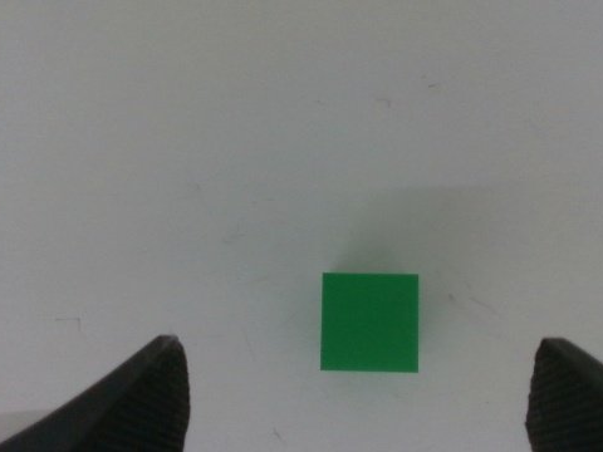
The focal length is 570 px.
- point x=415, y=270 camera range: 333 mm
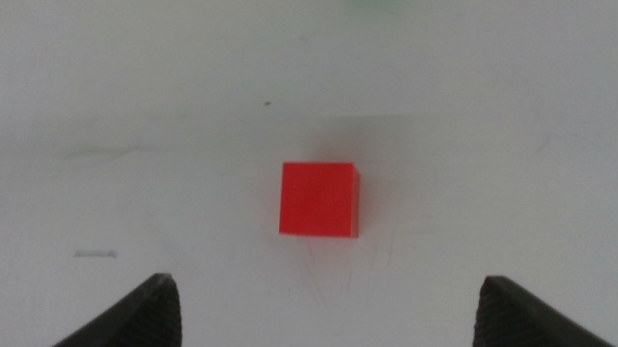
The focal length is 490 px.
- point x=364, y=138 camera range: 385 mm
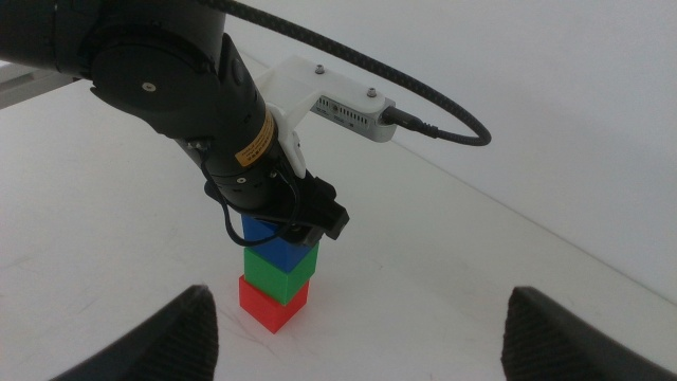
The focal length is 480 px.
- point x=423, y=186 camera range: 683 mm
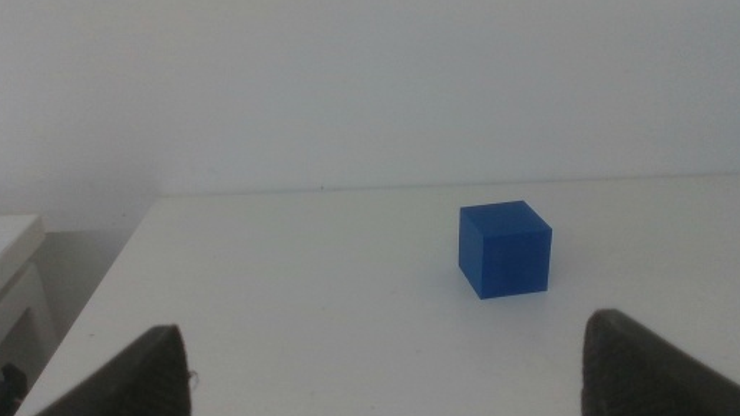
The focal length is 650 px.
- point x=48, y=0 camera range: 566 mm
